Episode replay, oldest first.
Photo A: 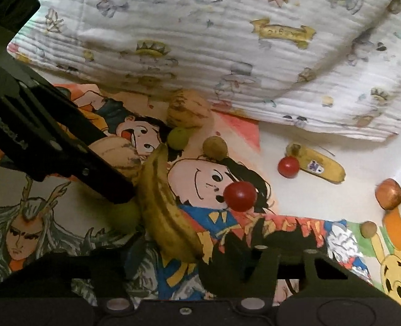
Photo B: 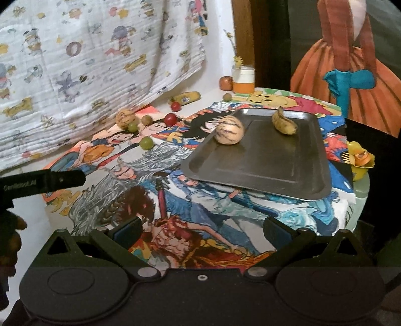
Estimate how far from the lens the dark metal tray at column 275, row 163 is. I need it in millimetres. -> About 267 millimetres.
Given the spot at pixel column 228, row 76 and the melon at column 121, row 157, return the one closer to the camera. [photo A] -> The melon at column 121, row 157.
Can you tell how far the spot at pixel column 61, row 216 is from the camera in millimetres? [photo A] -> About 154 millimetres.
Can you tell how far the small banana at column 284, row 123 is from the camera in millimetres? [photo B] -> About 319 millimetres.
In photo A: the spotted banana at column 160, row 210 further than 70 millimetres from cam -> Yep.
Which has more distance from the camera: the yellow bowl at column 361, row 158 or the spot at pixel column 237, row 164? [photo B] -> The yellow bowl at column 361, row 158.
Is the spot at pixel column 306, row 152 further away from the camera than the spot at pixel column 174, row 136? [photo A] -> Yep.
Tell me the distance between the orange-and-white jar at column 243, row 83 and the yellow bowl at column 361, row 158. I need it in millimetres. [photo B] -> About 520 millimetres.
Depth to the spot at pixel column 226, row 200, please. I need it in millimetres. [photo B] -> About 220 millimetres.
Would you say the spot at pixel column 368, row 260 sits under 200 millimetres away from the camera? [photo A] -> Nope.
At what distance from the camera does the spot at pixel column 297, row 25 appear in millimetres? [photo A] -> About 202 millimetres.
